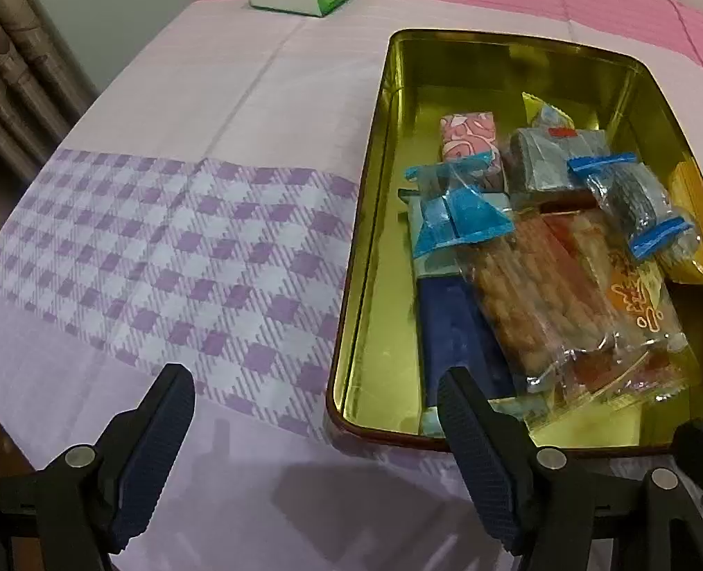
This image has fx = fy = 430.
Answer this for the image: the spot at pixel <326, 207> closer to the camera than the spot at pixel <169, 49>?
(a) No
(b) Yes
(b) Yes
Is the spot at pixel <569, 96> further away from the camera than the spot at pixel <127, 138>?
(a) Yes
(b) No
(b) No
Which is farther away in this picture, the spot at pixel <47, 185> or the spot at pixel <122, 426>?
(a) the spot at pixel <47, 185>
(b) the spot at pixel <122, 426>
(a) the spot at pixel <47, 185>
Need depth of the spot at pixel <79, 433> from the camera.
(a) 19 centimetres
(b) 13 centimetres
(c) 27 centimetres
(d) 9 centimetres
(a) 19 centimetres
